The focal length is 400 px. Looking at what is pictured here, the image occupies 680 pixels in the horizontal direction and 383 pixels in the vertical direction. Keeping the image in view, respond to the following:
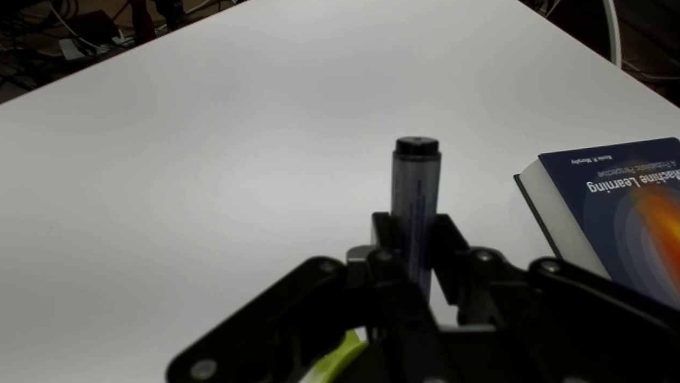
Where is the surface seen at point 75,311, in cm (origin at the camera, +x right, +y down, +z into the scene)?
(-18.2, 8.3, 27.4)

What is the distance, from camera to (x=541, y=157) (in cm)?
38.9

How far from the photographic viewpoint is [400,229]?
0.160 meters

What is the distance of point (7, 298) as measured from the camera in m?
0.270

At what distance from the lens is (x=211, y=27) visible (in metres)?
0.446

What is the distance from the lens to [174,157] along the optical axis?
35.2 centimetres

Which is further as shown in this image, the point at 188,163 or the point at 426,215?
the point at 188,163

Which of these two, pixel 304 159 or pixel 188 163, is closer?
pixel 188 163

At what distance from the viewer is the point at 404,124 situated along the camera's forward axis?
17.09 inches

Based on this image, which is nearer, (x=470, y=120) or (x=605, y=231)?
(x=605, y=231)

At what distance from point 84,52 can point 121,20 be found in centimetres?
17.8

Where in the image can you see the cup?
(340, 357)

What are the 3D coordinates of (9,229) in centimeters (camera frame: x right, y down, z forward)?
(-24.2, 2.8, 29.2)

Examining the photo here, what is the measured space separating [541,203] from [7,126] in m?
0.489

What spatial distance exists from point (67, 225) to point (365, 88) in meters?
0.312

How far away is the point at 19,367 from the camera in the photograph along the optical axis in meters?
0.252

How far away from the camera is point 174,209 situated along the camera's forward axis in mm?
328

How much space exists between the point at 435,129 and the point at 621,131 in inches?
10.50
